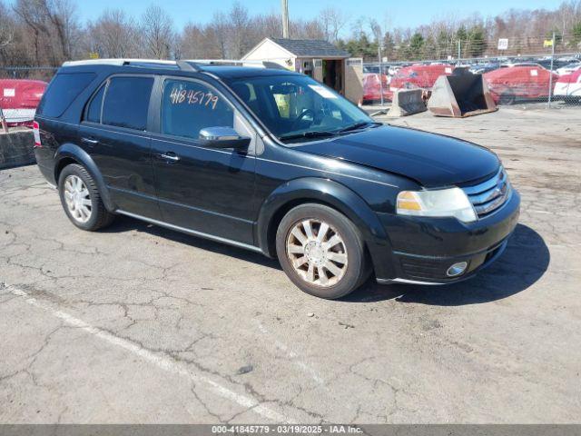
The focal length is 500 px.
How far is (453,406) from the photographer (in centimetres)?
269

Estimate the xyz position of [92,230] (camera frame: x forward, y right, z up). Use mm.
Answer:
(5648, -2254, -139)

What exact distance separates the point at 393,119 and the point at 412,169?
1324 centimetres

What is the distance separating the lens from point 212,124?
4285mm

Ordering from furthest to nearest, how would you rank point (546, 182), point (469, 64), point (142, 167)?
1. point (469, 64)
2. point (546, 182)
3. point (142, 167)

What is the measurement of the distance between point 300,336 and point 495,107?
644 inches

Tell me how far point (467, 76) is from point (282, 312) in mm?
15709

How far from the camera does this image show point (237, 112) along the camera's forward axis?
4.14 metres

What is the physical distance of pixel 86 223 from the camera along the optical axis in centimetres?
560

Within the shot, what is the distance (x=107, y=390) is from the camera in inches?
114

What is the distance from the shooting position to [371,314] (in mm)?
3678

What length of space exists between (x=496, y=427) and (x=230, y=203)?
8.46 ft

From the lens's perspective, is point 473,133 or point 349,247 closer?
point 349,247

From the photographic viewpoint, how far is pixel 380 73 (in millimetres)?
21047

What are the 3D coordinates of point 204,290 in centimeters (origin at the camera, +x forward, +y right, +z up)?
(416, -72, -60)

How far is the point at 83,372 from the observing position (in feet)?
10.1

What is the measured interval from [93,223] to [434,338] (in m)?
3.92

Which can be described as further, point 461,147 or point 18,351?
point 461,147

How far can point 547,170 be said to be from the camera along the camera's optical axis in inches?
314

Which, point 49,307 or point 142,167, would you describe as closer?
point 49,307

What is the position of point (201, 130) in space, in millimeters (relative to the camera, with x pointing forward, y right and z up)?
(4117, -741, 726)

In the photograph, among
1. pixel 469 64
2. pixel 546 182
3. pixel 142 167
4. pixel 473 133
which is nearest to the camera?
pixel 142 167

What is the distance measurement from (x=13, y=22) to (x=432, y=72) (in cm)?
3738
